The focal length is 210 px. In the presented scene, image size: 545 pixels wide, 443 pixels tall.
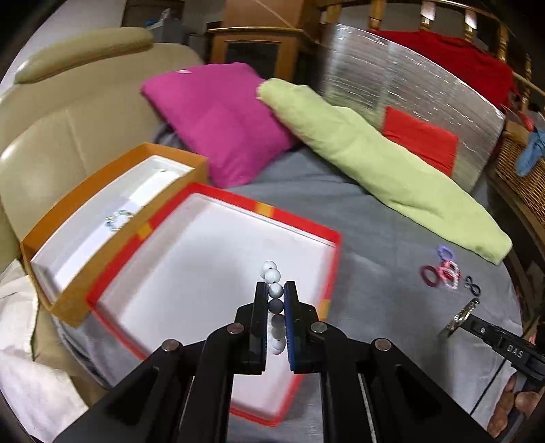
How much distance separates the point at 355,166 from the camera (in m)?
0.42

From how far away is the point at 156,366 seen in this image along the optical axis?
0.155 feet

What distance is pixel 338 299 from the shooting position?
0.26 metres

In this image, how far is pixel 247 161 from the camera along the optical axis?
40.8cm

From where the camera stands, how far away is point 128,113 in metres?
0.36

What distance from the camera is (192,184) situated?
1.116 ft

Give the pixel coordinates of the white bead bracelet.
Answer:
[274,291]

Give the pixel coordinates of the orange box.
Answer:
[51,308]

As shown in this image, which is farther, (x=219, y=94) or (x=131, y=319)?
(x=219, y=94)

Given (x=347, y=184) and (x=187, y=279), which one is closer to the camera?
(x=187, y=279)

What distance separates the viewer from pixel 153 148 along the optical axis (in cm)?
38.6

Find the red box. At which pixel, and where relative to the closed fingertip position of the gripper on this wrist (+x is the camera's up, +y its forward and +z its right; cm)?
(300, 227), offset (4.5, 18.5, 4.3)

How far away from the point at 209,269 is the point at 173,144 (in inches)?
13.97

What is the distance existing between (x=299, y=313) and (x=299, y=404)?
166 millimetres

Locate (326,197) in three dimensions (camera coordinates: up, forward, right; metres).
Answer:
(0.076, 0.421, 0.114)

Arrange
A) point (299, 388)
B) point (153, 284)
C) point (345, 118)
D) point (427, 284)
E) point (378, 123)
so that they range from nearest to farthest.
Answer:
1. point (299, 388)
2. point (153, 284)
3. point (427, 284)
4. point (345, 118)
5. point (378, 123)

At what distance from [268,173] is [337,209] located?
168 millimetres

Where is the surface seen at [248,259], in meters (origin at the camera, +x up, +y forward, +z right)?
(-0.034, 0.278, -0.032)

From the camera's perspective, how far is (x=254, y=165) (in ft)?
1.39

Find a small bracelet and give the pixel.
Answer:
(118, 218)

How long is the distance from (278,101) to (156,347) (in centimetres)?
49.5
